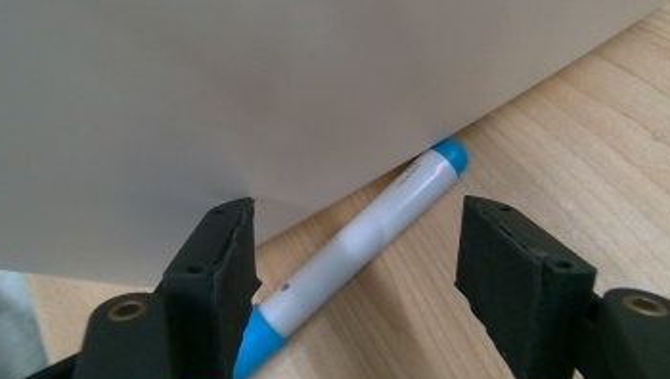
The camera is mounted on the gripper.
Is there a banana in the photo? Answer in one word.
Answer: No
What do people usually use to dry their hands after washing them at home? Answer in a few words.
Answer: A hand towel.
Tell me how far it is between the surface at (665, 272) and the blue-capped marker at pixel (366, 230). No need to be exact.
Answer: ~97 mm
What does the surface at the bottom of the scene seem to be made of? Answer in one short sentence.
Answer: It seems to be made of light-coloured wood.
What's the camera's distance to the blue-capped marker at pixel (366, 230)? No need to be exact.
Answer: ~141 mm
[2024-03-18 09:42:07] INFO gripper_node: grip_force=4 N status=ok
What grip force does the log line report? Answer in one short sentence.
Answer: The log line reports a grip force of 4 N.
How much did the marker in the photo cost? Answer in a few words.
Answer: Can't tell from the photo.
